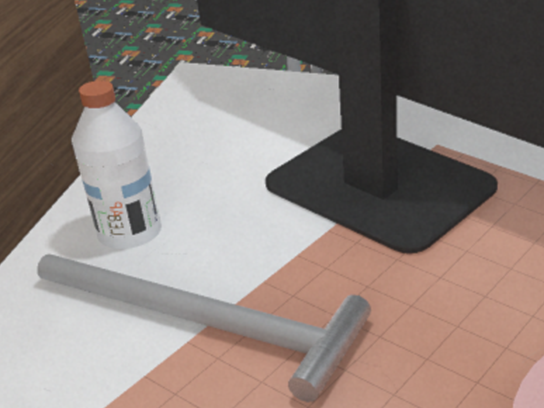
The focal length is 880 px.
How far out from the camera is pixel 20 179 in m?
1.198

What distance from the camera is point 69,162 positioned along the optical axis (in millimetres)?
1307

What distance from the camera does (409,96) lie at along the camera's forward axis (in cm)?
86.9

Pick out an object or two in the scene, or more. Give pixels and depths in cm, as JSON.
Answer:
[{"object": "hammer", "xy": [227, 318], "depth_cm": 77.9}, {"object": "monitor", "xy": [430, 27], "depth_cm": 80.9}]

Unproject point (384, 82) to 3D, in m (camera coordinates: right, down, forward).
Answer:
(0.110, -0.119, 0.856)

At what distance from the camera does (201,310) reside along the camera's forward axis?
0.791m

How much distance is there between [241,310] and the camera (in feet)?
2.559

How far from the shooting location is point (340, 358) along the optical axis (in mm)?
735

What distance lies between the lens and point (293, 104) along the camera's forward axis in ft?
3.749

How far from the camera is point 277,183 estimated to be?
972mm
